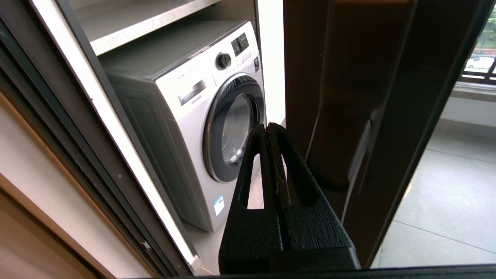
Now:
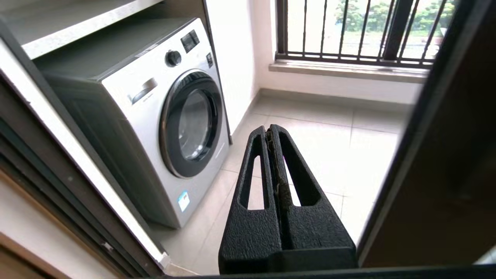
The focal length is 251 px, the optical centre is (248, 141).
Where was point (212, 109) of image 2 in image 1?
[254, 114]
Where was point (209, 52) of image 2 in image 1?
[257, 55]
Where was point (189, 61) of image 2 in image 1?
[238, 64]
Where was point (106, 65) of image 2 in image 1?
[160, 65]
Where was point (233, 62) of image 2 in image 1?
[278, 67]
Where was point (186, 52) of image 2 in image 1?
[236, 55]
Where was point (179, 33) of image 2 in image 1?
[230, 36]
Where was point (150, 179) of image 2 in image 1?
[190, 180]
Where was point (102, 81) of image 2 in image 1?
[156, 81]
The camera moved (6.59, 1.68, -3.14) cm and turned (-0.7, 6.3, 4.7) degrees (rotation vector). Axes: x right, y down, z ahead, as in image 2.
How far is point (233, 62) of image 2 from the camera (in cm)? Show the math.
In image 1: (278, 67)
Lens distortion: small
Corrected for the turn = (278, 67) rotated by (0.7, -6.3, -4.7) degrees = (244, 63)
Parallax in x = 244 - 233 = 11 px
Pixels from centre = 244 - 248 = -4 px
Depth = (focal length * move right - pixels from centre * move ahead) / parallax = (251 * 6.59 - (-4) * (-3.14)) / 11 = (1654.09 - 12.56) / 11 = 1641.53 / 11 = 149.2 cm
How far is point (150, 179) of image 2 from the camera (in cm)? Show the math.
In image 1: (190, 180)
Lens distortion: small
Corrected for the turn = (190, 180) rotated by (0.7, -6.3, -4.7) degrees = (164, 184)
Parallax in x = 164 - 150 = 14 px
Pixels from centre = 164 - 248 = -84 px
Depth = (focal length * move right - pixels from centre * move ahead) / parallax = (251 * 6.59 - (-84) * (-3.14)) / 14 = (1654.09 - 263.76) / 14 = 1390.33 / 14 = 99.3 cm
